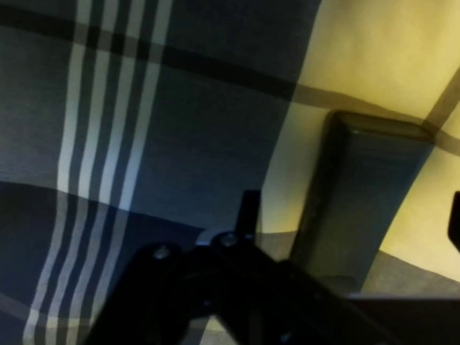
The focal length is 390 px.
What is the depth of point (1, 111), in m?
0.179
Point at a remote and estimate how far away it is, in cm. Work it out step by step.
Position in the image: (355, 202)
Opposite edges: (308, 189), (396, 213)
Apparent size = sqrt((396 - 308)^2 + (213 - 189)^2) = 91 px
Real size ≈ 4.8 cm
Depth = focal length * real size / apparent size = 390 * 4.8 / 91 = 20.6 cm
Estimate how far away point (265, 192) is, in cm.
20.1
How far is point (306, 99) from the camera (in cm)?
18.2
